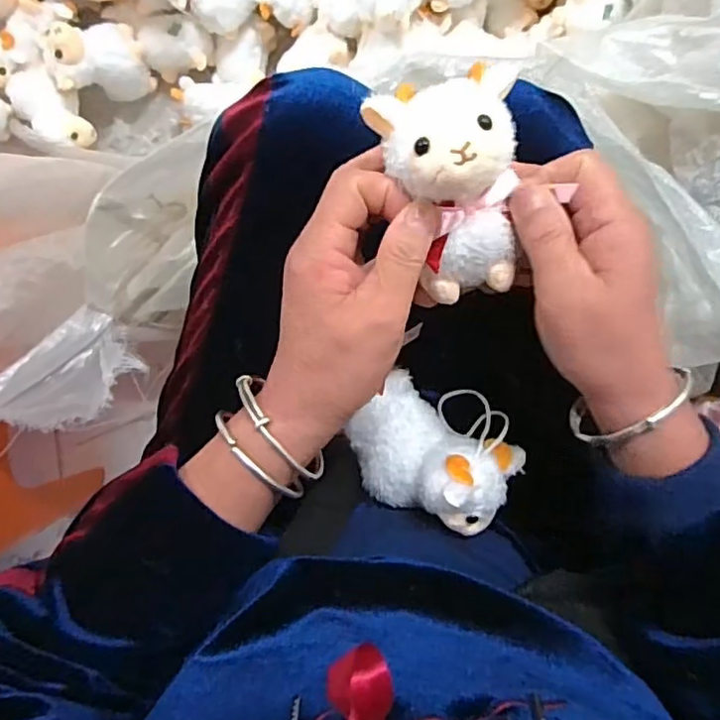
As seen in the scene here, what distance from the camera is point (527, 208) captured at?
0.297 metres

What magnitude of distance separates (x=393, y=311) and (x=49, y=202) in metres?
0.424

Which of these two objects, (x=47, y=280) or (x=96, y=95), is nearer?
(x=47, y=280)

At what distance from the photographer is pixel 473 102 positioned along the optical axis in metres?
0.272

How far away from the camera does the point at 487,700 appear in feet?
0.878

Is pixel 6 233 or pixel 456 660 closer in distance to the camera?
pixel 456 660

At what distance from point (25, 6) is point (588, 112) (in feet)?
1.997

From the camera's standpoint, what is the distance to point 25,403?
0.532m

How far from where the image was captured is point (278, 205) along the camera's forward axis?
361 millimetres

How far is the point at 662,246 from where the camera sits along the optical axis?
52.0 centimetres

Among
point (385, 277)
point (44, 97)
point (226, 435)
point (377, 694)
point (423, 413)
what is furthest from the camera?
point (44, 97)

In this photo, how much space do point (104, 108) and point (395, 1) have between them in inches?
14.72

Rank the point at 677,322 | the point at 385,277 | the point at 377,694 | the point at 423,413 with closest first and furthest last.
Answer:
1. the point at 377,694
2. the point at 385,277
3. the point at 423,413
4. the point at 677,322

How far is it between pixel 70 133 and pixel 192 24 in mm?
186

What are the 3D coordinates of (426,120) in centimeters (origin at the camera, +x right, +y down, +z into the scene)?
(2.9, -10.5, 27.1)

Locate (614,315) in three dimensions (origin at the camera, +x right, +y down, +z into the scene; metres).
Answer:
(0.116, -0.020, 0.280)

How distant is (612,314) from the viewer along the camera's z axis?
280 mm

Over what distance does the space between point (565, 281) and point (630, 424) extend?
3.11 inches

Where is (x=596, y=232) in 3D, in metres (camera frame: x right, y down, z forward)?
(0.110, -0.059, 0.287)

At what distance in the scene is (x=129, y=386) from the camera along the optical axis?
1.904 ft

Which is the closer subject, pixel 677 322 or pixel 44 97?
pixel 677 322

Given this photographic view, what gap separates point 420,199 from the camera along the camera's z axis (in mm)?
290

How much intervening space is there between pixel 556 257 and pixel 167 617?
0.268m
